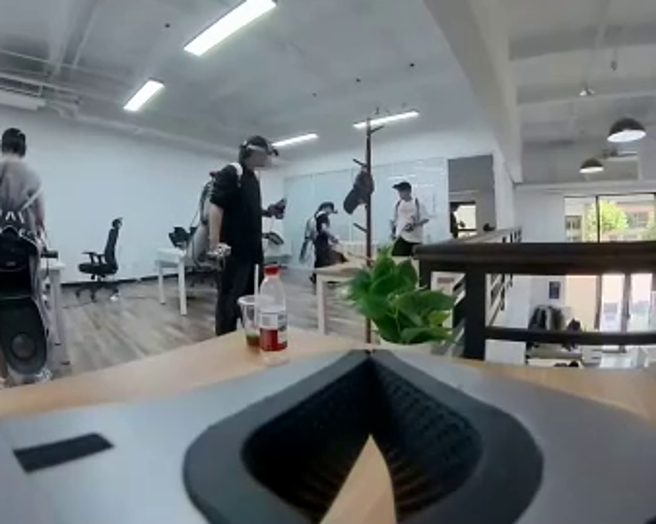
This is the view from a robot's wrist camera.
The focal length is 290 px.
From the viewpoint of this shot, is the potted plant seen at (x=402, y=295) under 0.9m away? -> Yes.
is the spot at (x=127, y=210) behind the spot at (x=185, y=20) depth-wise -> Yes.
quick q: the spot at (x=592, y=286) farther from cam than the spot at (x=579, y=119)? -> Yes.
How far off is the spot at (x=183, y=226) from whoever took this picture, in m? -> 5.72
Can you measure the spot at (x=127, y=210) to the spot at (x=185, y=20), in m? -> 3.55
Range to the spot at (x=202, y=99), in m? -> 5.09
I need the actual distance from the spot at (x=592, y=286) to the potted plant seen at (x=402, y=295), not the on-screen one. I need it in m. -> 7.91
